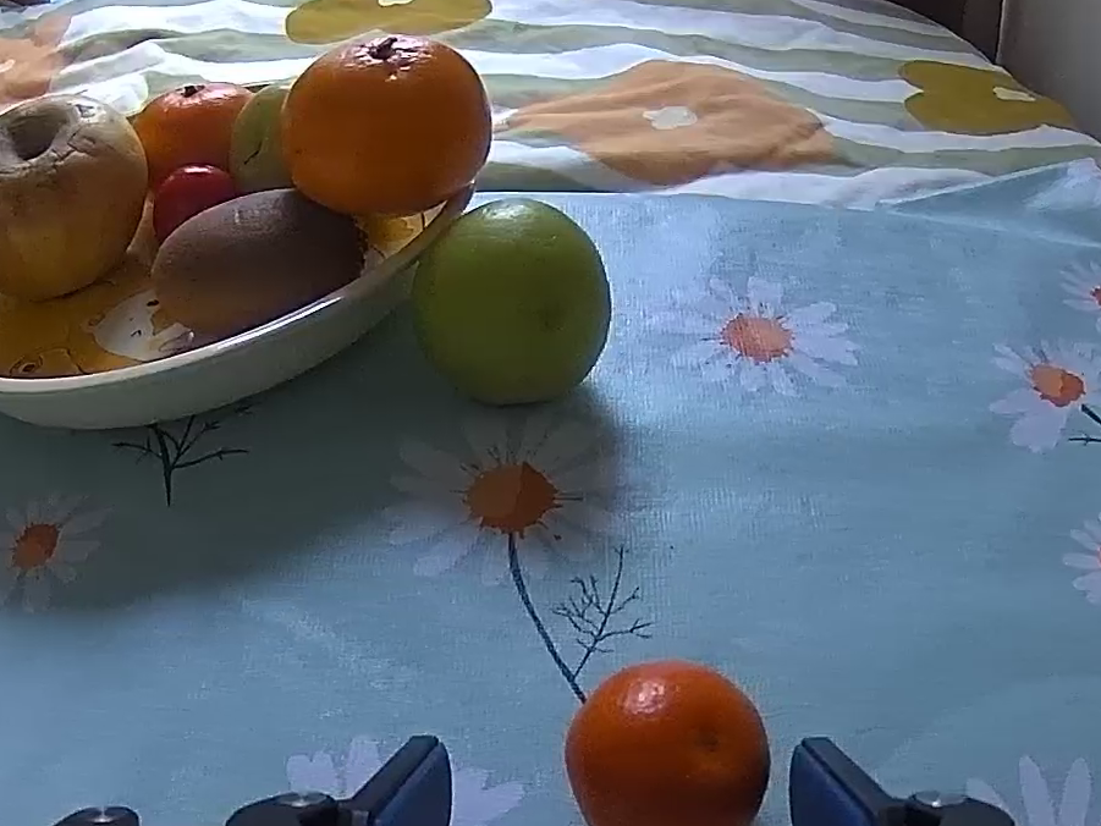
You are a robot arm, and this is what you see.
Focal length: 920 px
Operator: Suppose the small red fruit near column 197, row 188 and the green apple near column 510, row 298 switched positions. On which side of the small red fruit near column 197, row 188 would the green apple then be, right or left? Return JSON.
Robot: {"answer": "left"}
Operator: Putting the green apple into the spot the small red fruit near column 197, row 188 currently occupies means moving it which way in the image, right or left? Return JSON.
Robot: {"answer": "left"}
Operator: With +z pointing forward from the camera, does the small red fruit near column 197, row 188 have the lesser z coordinate compared with the tangerine near column 665, row 745? Return JSON.
Robot: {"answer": "no"}
